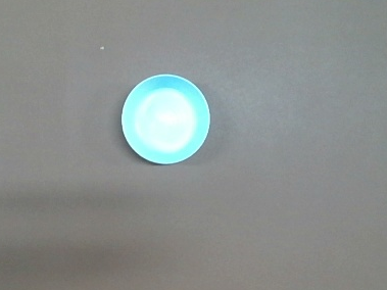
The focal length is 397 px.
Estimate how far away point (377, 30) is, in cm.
55.4
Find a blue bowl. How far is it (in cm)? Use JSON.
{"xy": [165, 119], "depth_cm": 57.1}
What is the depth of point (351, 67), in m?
0.56
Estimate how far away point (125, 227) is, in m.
0.60
